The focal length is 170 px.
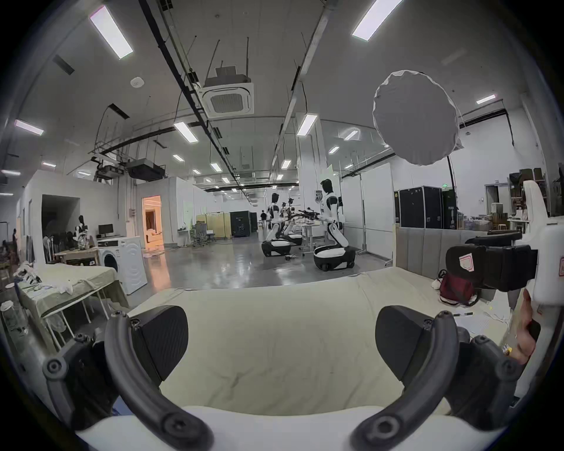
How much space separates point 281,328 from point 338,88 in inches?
249.96

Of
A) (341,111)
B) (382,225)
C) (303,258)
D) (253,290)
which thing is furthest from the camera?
(341,111)

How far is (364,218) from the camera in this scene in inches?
132.75

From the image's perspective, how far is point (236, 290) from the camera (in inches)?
44.02

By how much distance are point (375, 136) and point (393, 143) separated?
798.0cm

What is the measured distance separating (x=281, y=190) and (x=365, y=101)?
5.656m

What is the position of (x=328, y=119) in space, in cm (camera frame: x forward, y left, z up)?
(615.1, -200.1, 464.4)

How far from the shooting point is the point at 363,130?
6793mm

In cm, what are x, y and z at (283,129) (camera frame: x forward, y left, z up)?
(542.5, -3.7, 352.3)

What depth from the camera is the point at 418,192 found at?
321.2 centimetres

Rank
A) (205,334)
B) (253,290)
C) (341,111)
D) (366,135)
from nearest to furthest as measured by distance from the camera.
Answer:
(205,334)
(253,290)
(341,111)
(366,135)

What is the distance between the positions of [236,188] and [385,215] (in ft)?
22.231

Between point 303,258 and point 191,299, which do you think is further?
point 303,258

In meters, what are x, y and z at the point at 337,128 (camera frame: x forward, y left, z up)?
(6.743, -2.583, 4.628)

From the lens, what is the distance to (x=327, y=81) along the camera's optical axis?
3.790 meters

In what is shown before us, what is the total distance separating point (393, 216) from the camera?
2.481 metres

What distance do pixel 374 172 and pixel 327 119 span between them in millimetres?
4888

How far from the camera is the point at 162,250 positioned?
5.455 m

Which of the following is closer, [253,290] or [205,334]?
[205,334]

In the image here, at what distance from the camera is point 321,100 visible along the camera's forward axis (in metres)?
4.859

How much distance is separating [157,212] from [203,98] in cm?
593.3

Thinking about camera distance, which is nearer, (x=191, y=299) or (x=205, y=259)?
(x=191, y=299)

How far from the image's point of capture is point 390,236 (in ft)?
8.499
